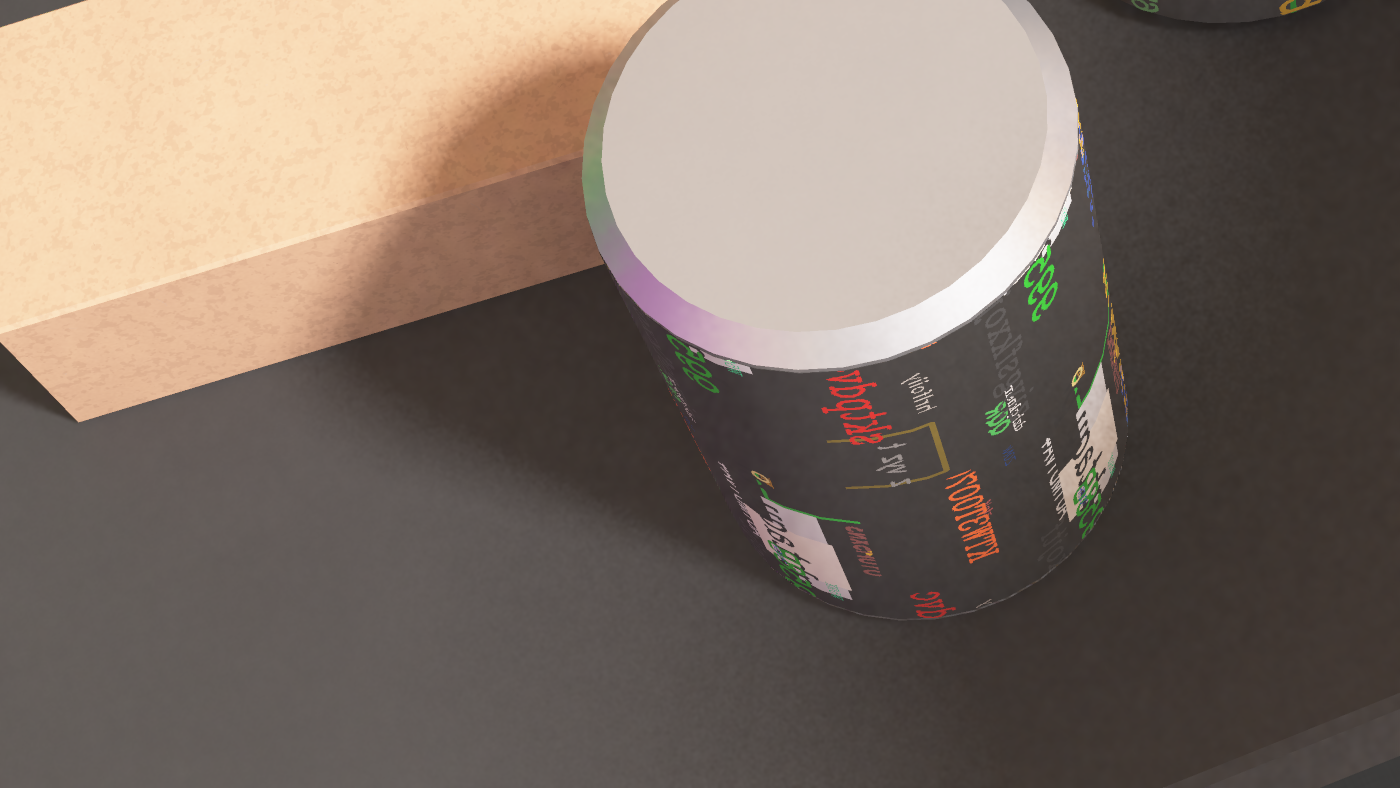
Prompt: Determine whether pixel 942,76 is located at a distance greater than 34 in from the camera. Reply YES or NO.
Response: NO

Prompt: Relative to the camera, is the can near 869,285 nearer than pixel 266,663? Reply YES or NO.
Response: YES

Prompt: Quick one: depth of pixel 333,465? I need it in inches. Tell me briefly.
Response: Measured from the camera, pixel 333,465 is 21.0 in away.

